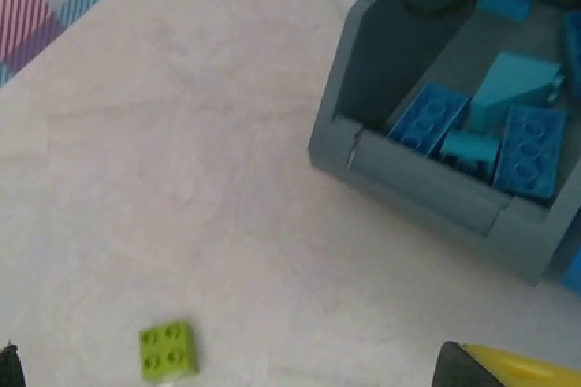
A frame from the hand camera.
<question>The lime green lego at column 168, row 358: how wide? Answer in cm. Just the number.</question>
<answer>3.5</answer>
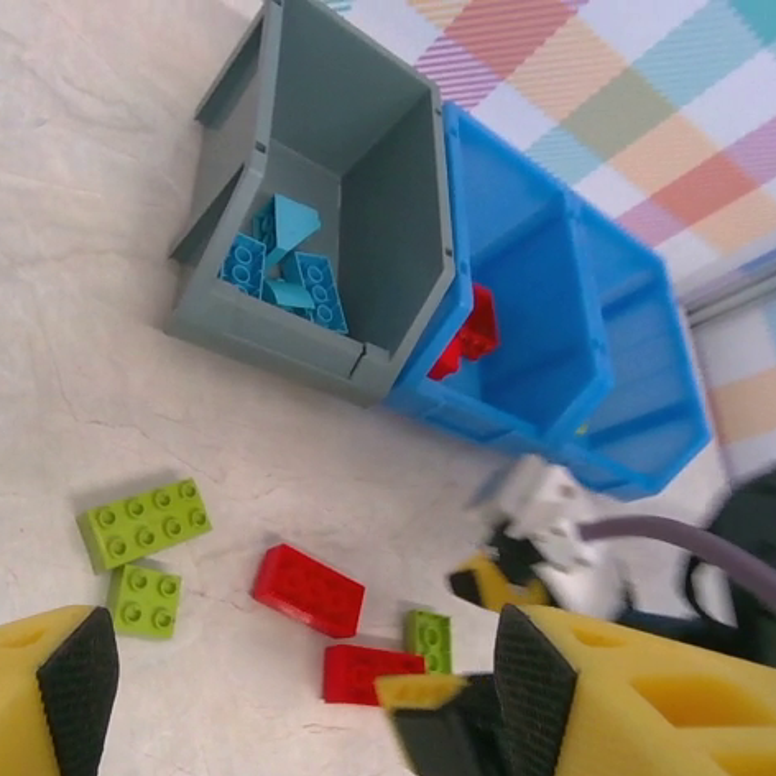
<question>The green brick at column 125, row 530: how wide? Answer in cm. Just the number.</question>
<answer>3.0</answer>
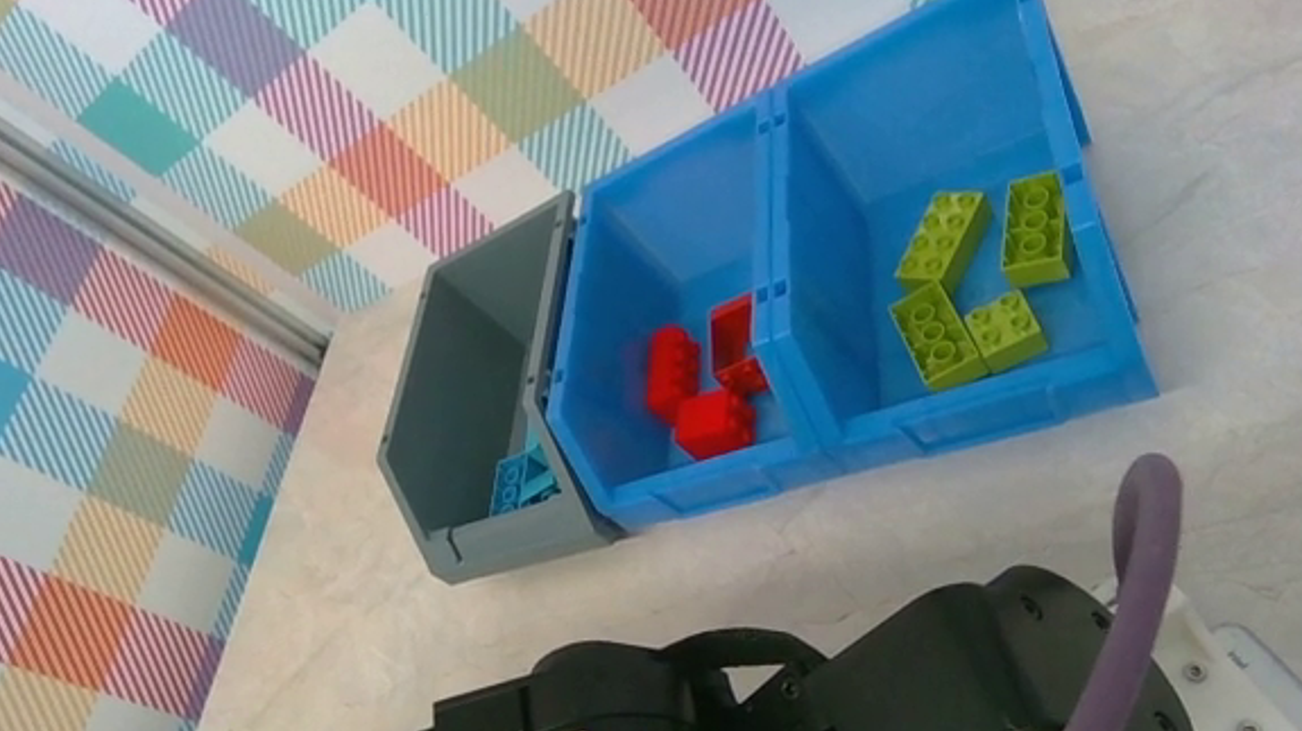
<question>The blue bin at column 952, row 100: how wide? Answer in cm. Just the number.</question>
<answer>15.5</answer>
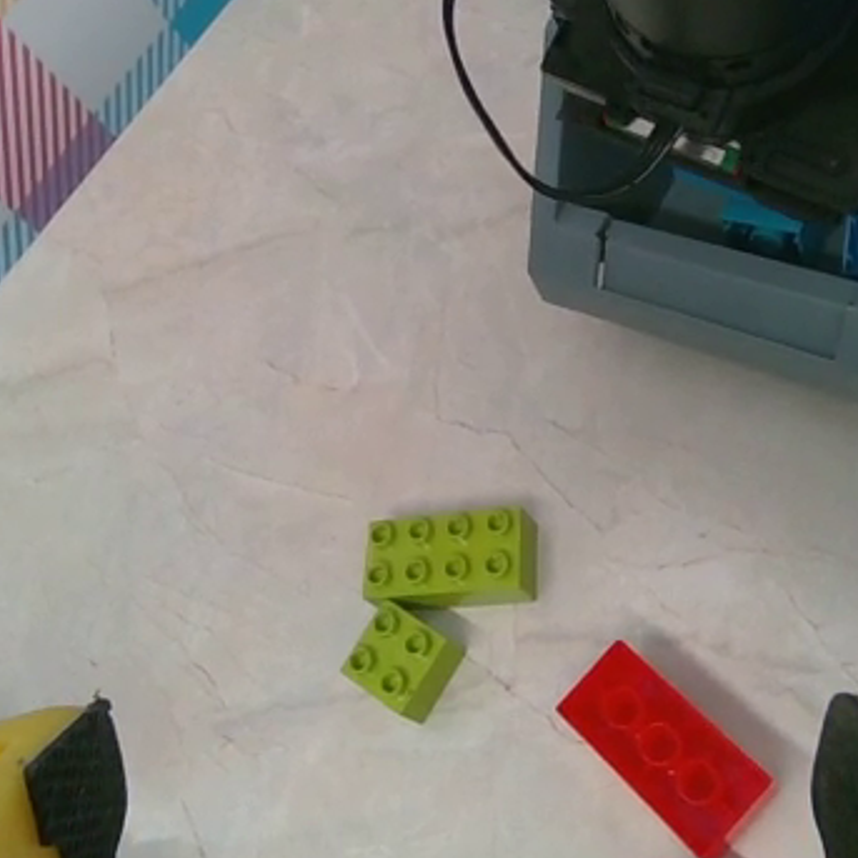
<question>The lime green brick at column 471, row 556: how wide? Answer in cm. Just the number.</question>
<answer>3.3</answer>
